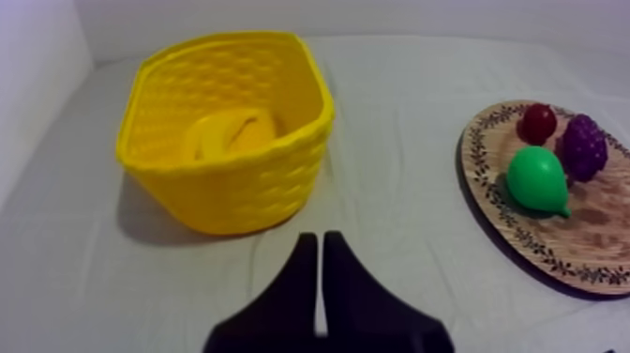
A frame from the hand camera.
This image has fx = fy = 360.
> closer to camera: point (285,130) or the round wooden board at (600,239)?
The round wooden board at (600,239).
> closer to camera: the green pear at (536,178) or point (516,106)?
The green pear at (536,178).
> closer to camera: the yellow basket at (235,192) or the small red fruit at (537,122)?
The yellow basket.
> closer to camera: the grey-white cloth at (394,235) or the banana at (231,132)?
The grey-white cloth.
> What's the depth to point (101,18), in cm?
61.3 centimetres.
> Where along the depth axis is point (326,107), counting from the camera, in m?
0.287 metres.
